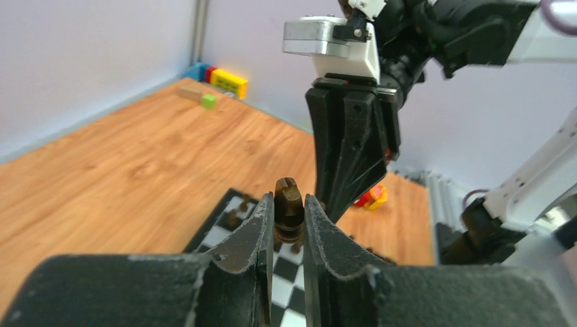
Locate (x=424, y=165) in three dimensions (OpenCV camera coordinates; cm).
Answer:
(36.7, -0.1, 82.6)

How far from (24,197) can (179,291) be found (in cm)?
52.3

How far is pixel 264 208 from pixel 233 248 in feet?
0.13

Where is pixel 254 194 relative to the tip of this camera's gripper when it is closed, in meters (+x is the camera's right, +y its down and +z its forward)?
(-0.072, 0.035, 0.399)

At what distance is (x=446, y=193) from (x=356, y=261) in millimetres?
786

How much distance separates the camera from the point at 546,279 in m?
0.60

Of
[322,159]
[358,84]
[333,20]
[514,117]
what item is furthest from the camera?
[514,117]

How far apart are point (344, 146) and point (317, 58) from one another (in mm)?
78

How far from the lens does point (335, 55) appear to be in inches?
8.48

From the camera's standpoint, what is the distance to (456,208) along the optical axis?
72.2 centimetres

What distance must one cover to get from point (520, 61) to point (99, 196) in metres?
0.56

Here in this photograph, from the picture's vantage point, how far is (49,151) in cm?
47.6

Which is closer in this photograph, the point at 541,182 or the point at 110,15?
the point at 541,182

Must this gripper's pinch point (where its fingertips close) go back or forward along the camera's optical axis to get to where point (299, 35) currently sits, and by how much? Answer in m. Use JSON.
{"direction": "forward", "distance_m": 0.065}

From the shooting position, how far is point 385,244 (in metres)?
0.55

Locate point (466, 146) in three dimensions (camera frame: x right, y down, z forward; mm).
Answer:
(450, -52, 762)

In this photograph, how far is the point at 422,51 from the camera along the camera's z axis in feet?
0.96

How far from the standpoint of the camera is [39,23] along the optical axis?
0.42 metres

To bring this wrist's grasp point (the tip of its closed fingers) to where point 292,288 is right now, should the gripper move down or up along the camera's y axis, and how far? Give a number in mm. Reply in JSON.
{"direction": "down", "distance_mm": 152}

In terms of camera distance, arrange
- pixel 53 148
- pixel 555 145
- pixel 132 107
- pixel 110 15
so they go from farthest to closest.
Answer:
pixel 132 107 → pixel 110 15 → pixel 53 148 → pixel 555 145

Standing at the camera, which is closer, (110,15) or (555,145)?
(555,145)

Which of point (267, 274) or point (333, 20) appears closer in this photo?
point (267, 274)

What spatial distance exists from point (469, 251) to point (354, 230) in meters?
0.21

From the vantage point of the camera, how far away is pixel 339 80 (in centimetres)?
25.3

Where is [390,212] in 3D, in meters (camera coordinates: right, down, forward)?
(0.209, 0.099, 0.633)

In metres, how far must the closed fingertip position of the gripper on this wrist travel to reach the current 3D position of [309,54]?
0.12

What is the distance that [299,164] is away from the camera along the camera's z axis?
0.66m
